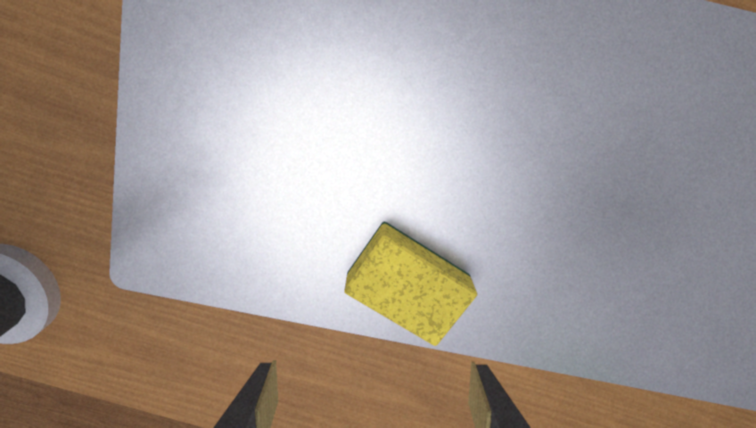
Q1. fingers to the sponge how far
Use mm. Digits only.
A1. 263

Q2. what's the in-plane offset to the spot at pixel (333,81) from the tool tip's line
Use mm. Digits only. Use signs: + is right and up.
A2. -33, +74

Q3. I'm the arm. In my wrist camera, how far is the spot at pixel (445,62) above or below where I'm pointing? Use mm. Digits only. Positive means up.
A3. +88

